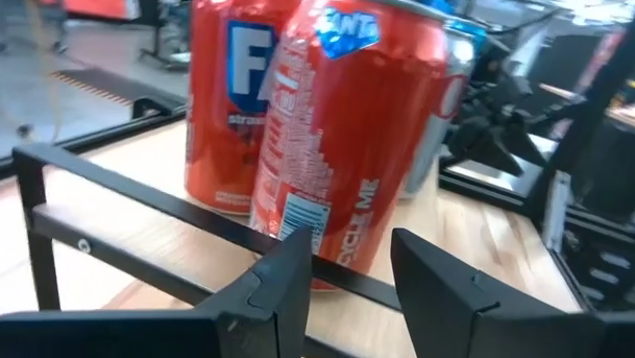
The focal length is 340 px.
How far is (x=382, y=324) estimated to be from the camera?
152 mm

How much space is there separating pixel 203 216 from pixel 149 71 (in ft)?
13.70

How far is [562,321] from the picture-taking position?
4.0cm

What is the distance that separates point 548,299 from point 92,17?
5197 millimetres

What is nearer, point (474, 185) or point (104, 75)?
point (474, 185)

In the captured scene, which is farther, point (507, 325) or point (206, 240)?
point (206, 240)

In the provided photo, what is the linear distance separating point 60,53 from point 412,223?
4526mm

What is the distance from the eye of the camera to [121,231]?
0.549ft

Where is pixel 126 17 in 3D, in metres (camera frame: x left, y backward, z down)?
(2.224, -3.952, -1.885)

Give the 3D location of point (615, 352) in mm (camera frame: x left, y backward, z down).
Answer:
(-32, -35, 19)

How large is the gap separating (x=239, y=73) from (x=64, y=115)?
2881mm

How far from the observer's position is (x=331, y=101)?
0.12m

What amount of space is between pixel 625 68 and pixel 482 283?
2.200ft

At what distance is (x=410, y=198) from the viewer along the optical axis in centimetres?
27.5

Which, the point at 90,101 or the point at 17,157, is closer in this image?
the point at 17,157

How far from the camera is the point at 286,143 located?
130 millimetres

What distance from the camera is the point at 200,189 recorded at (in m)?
0.19

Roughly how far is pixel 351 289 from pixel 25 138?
8.566ft

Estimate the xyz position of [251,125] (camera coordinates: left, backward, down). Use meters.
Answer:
(0.032, -0.167, -0.026)

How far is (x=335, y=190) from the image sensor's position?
12.8 cm

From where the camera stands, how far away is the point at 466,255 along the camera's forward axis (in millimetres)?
490

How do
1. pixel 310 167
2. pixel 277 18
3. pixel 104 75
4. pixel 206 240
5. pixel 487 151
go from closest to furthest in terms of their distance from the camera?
pixel 310 167
pixel 277 18
pixel 206 240
pixel 487 151
pixel 104 75

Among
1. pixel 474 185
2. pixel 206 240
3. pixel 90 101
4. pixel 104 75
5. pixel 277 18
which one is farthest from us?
pixel 104 75
